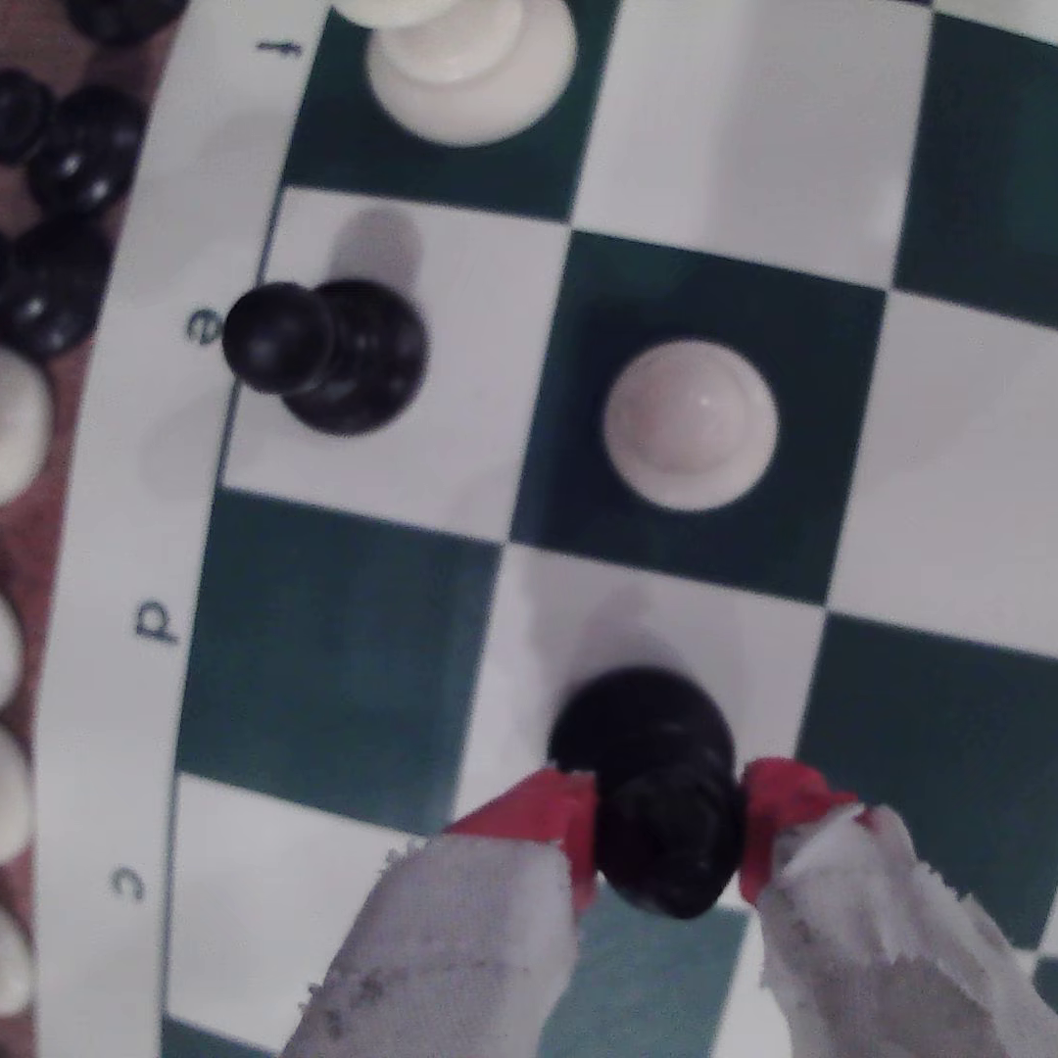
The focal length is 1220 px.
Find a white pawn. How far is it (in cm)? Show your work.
Pixel: (688, 423)
Edges: (601, 426), (778, 426)
Span in the image = 778 − 601 = 177 px
Actual span ≈ 1.9 cm
Distance = focal length × actual span / span in the image = 1220 × 1.9 / 177 = 13.1 cm
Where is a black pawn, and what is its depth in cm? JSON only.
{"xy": [333, 351], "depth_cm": 11.5}
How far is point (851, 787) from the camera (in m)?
0.14
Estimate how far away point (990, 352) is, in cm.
13.3
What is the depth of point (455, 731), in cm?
14.0
